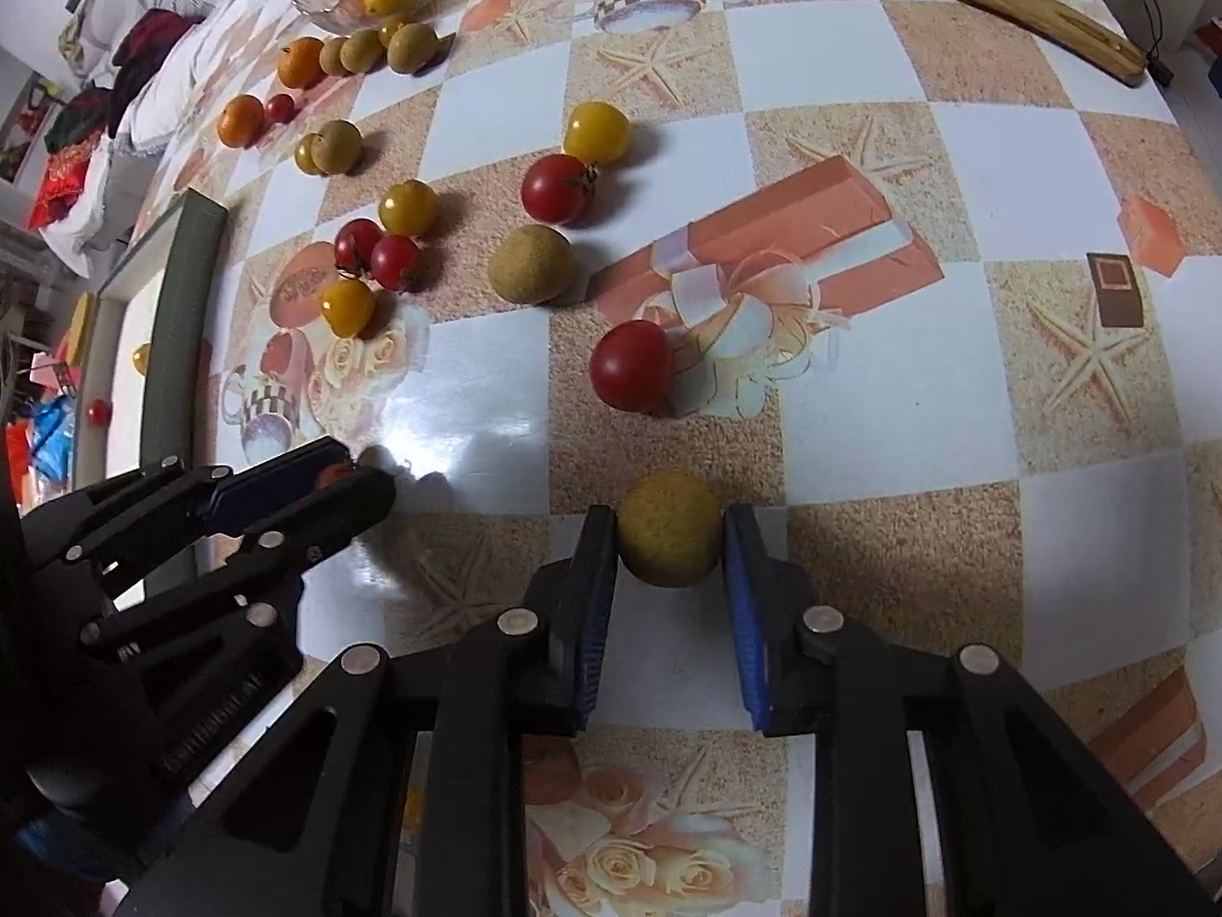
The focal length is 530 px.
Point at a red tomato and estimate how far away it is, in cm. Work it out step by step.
Position in the image: (634, 359)
Edge pixels: (631, 320), (631, 411)
Apparent span = 411 − 320 = 91 px
Physical span ≈ 2.3 cm
Distance from the camera = focal length × physical span ÷ apparent span = 530 × 2.3 ÷ 91 = 13.4 cm
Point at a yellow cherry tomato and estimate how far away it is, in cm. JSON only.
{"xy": [596, 128], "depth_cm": 15.1}
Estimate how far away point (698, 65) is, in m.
0.170
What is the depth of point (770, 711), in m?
0.063
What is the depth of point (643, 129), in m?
0.168
